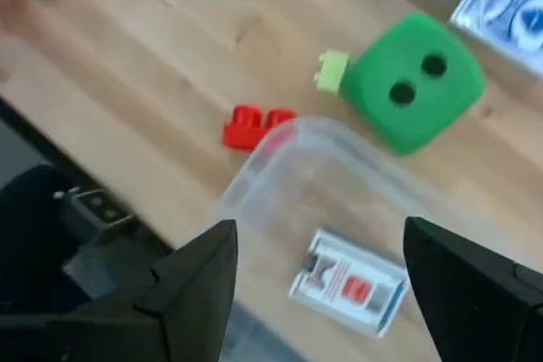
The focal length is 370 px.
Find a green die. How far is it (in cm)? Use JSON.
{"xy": [413, 81], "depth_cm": 25.1}
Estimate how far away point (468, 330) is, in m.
0.077
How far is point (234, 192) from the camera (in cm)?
36.0
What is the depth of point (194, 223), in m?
0.368
